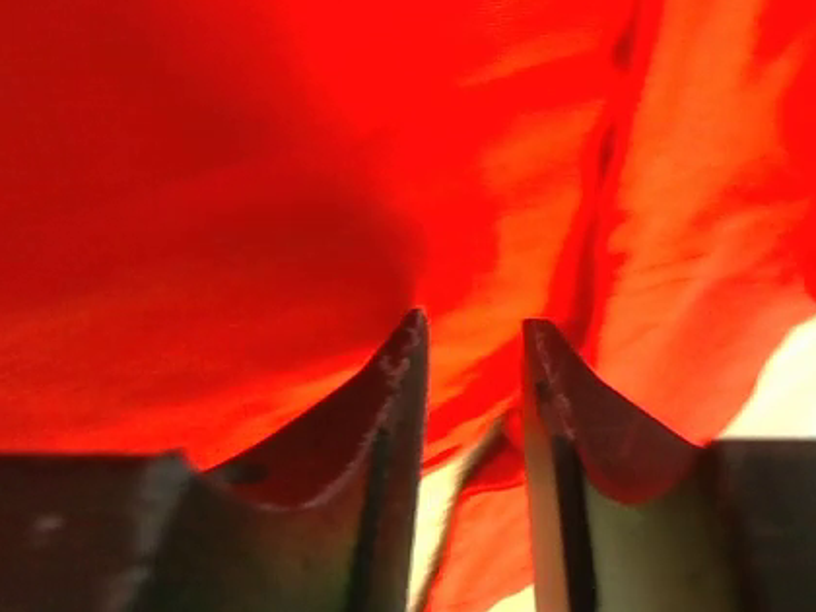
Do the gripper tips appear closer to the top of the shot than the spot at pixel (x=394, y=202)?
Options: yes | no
no
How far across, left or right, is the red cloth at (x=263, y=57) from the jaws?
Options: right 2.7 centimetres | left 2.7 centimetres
left 2.7 centimetres
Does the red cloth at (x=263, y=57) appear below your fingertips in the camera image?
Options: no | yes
no
